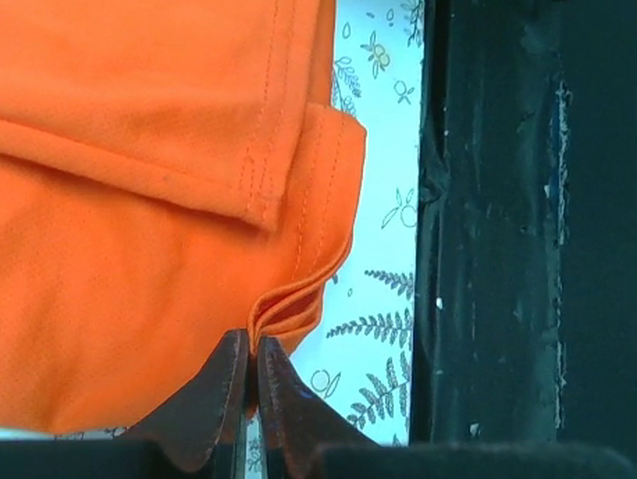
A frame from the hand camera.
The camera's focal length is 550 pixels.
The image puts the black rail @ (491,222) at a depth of 23.8 centimetres.
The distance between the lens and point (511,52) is 26.1 centimetres.
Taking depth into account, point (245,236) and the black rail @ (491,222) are 11.7 centimetres apart.
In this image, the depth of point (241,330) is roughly 14.3 centimetres.
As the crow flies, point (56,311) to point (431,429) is 14.0 centimetres.
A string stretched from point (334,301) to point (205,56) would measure 9.2 centimetres.
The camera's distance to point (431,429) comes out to 20.5 centimetres.
